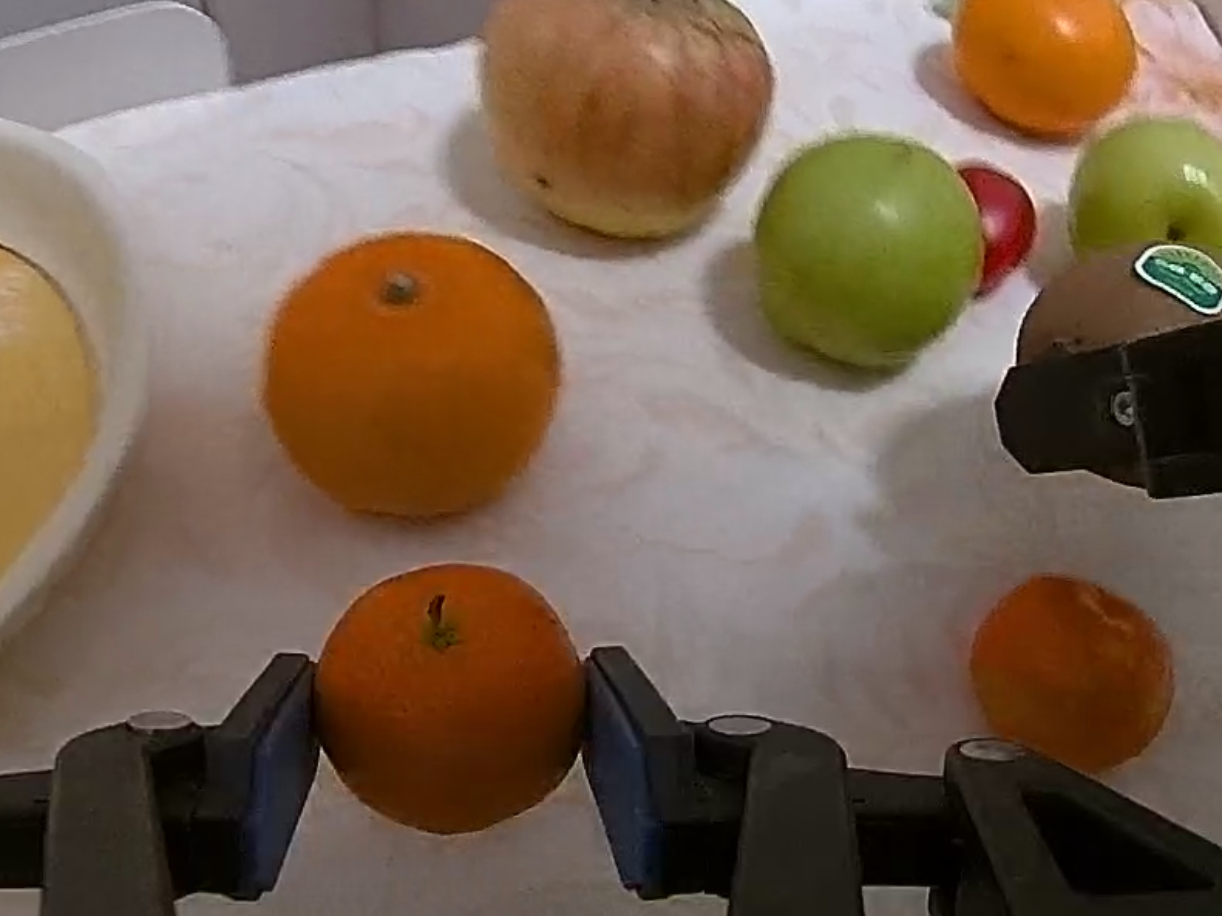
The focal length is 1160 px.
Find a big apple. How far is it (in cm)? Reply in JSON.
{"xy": [626, 99], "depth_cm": 24.5}
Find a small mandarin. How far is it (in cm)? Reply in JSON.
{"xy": [451, 694], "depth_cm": 13.2}
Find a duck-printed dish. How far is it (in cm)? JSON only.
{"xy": [101, 215], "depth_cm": 24.8}
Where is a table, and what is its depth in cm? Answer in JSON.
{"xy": [780, 524], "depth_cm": 22.8}
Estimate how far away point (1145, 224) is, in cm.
24.4
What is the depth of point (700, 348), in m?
0.262
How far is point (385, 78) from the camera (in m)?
0.334
